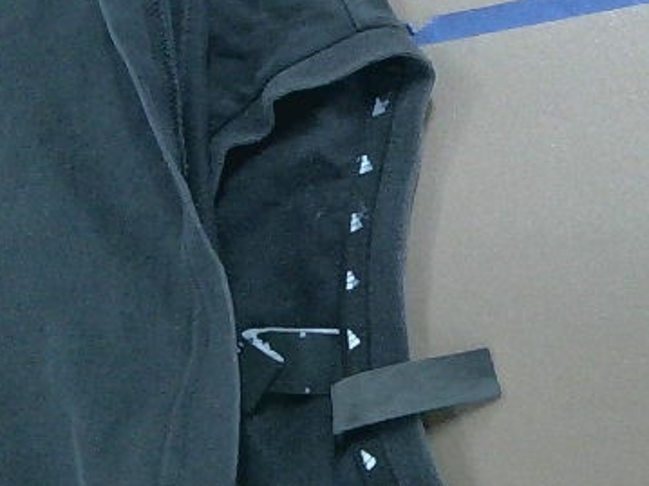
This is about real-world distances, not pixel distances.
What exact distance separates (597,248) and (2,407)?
21.4 cm

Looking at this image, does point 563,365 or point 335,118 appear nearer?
point 563,365

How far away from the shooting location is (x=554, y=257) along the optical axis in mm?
268

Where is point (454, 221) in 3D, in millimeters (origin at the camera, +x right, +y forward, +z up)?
(44, 280, 7)

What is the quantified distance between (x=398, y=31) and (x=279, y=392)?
5.10 inches

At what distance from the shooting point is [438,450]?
0.874ft

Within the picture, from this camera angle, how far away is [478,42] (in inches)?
11.42

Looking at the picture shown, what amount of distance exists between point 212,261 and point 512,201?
10.1cm

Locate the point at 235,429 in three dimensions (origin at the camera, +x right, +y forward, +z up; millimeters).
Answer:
(-27, 262, -58)

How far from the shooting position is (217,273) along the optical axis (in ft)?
0.894

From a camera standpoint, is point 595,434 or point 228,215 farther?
point 228,215

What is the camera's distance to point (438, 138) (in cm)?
28.7

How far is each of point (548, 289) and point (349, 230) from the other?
7.0 cm

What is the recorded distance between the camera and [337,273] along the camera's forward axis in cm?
28.6

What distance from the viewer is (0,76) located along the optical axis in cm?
33.2

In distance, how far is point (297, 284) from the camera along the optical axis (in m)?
0.289

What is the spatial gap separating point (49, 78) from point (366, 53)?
12.3 cm

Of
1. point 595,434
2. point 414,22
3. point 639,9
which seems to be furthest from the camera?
point 414,22

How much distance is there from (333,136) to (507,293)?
0.082 m

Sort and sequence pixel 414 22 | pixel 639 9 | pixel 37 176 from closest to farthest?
pixel 639 9 → pixel 414 22 → pixel 37 176

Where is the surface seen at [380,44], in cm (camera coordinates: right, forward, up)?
(1.9, 28.6, 6.8)

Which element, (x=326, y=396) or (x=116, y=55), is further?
(x=116, y=55)

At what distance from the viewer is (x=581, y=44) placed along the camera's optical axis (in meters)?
0.279
